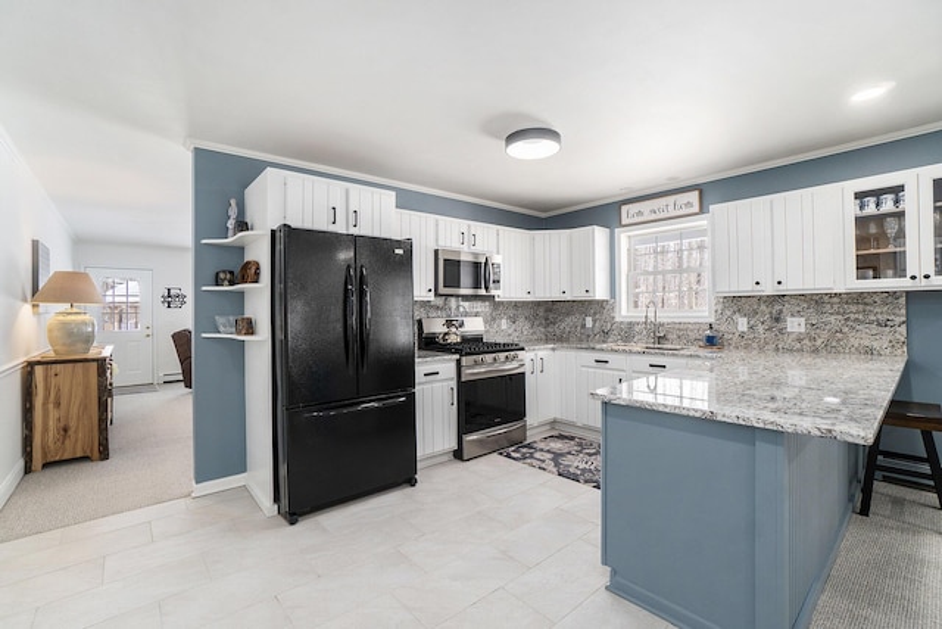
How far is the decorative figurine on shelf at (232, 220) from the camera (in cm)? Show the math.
Opposite edges: (233, 197), (229, 238)
Real size ≈ 29.0 cm
Apparent size = √((233 − 229)² + (238 − 197)²) = 41 px
Focal length ≈ 450 px
Depth = focal length × real size ÷ apparent size = 450 × 29.0 ÷ 41 = 318.3 cm
